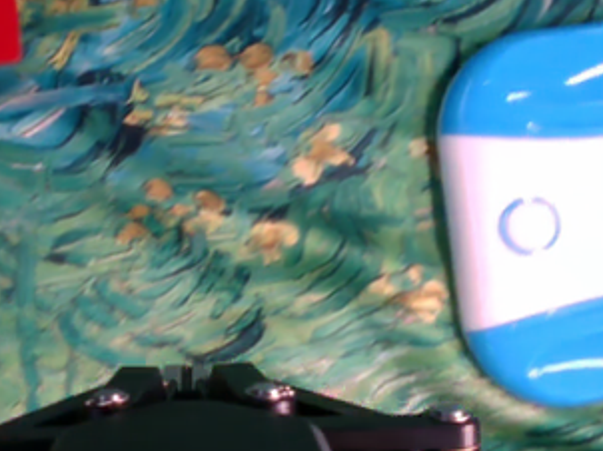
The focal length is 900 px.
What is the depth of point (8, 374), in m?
0.412
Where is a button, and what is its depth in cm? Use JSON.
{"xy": [530, 218], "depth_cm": 41.2}
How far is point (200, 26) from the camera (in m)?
0.427
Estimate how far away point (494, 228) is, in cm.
41.3
